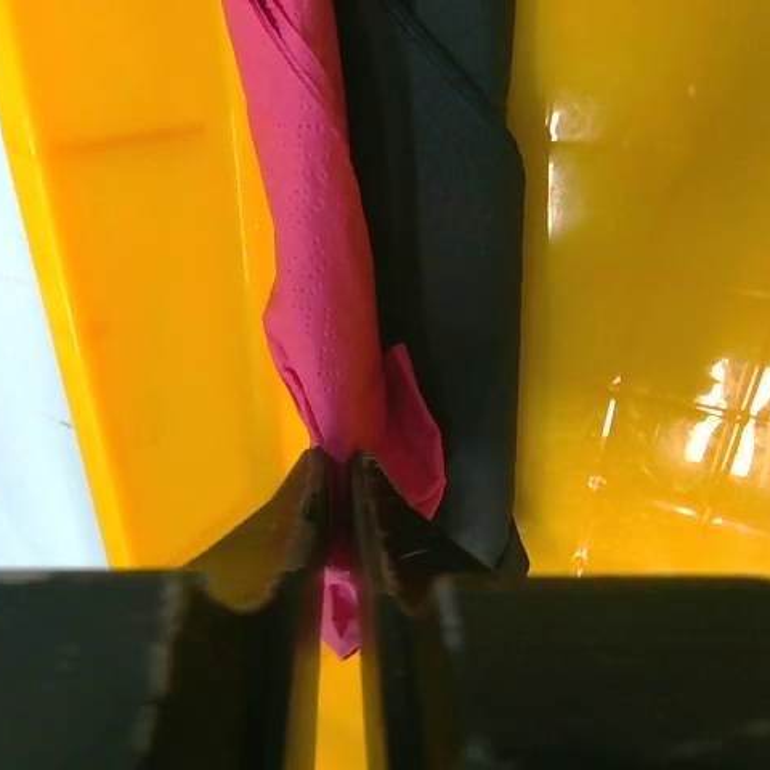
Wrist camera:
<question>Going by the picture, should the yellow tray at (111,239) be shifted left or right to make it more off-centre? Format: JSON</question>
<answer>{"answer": "left"}</answer>
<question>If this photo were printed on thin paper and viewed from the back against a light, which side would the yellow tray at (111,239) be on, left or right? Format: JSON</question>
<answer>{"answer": "right"}</answer>
